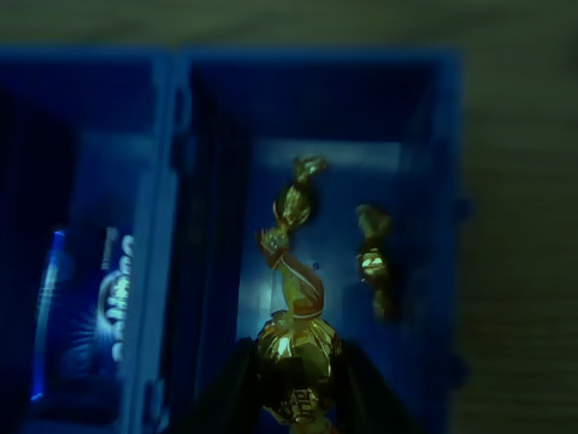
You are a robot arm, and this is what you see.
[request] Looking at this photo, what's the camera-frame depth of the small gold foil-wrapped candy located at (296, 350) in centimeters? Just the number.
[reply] 8.2
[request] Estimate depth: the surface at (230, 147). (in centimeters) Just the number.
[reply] 18.4
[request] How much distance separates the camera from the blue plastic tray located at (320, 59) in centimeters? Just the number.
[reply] 13.5
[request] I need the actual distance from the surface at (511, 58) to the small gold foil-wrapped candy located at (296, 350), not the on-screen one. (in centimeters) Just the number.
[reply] 20.5
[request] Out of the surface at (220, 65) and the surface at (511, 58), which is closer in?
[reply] surface at (220, 65)
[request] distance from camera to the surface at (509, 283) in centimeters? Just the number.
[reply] 19.1
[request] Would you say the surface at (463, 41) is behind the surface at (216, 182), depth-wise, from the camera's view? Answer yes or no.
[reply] Yes.
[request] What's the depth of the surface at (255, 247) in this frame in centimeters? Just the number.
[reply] 20.7
